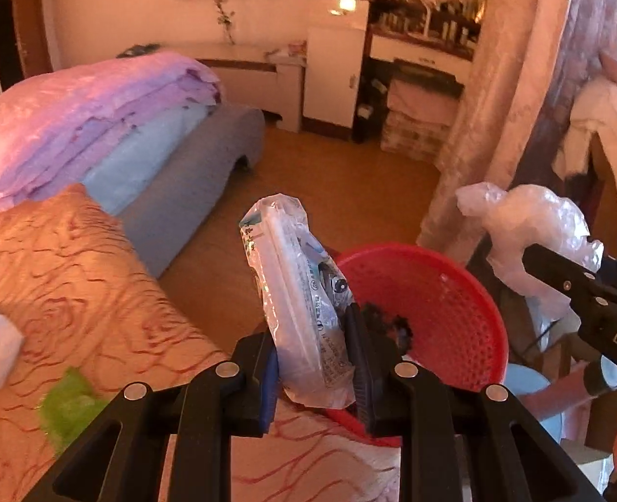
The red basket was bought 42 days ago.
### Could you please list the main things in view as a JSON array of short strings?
["gripper", "plastic packet", "red basket", "orange patterned bedspread", "bed with pink bedding", "curtain", "white plastic bag", "green item", "dressing table", "white cabinet", "wooden floor"]

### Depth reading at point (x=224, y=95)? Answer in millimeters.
1128

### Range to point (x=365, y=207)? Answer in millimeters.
1189

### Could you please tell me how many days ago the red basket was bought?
42 days ago

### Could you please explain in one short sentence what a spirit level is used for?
A spirit level is used to check whether a surface is perfectly horizontal or vertical.

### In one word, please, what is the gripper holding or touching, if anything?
Packet

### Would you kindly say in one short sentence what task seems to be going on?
The gripper seems to be tidying up a bedroom by putting a plastic packet into a basket.

